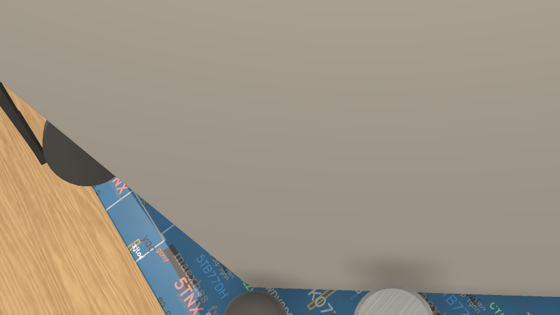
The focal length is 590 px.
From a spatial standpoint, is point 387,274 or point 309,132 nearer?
point 309,132

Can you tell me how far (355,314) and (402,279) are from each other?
0.279 feet

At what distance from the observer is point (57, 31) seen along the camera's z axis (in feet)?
0.751

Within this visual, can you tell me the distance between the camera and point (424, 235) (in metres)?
0.426

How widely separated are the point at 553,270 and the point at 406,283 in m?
0.134

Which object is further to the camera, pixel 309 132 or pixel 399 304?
pixel 399 304

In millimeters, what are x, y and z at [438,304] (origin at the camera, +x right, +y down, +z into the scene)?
(157, 146, 588)

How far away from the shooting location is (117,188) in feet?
2.396

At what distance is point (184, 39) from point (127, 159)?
13.3cm

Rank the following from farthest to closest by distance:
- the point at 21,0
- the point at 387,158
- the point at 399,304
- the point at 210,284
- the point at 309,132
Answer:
1. the point at 210,284
2. the point at 399,304
3. the point at 387,158
4. the point at 309,132
5. the point at 21,0

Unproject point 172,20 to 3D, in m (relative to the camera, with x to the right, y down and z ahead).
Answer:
(-0.039, -0.050, 0.216)

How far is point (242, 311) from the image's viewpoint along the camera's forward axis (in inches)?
22.15

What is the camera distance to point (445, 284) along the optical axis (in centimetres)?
55.7

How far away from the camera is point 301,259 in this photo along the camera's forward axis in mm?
513

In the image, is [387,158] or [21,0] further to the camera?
[387,158]

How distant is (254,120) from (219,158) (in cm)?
5.3

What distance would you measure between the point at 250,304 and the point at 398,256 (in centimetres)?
16.2

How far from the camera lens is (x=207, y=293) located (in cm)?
64.7

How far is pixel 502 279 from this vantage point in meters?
0.523

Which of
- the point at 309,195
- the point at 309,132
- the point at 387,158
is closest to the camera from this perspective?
the point at 309,132

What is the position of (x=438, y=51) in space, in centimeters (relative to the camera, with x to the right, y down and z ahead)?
(5.9, -4.0, 22.1)

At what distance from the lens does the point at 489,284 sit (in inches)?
21.32

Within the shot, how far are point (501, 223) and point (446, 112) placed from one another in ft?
0.521
